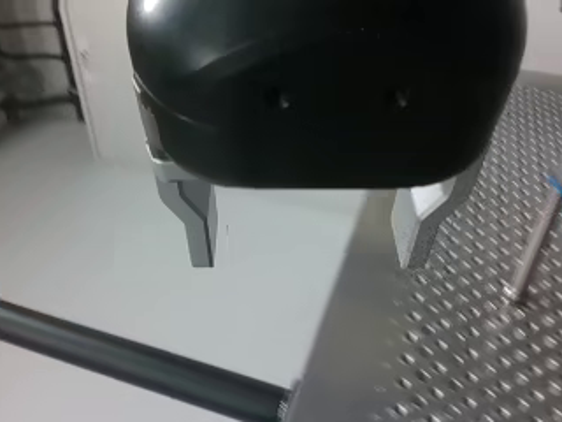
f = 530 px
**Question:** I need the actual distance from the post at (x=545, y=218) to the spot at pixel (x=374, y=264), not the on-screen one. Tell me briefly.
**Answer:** Roughly 12.8 centimetres in a straight line.

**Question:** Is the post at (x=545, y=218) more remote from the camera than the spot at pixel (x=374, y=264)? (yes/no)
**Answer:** no

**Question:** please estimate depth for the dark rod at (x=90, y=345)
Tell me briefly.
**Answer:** That's 38.9 centimetres.

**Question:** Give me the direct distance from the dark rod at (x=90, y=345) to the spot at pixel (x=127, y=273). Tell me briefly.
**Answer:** About 101.4 centimetres, straight-line.

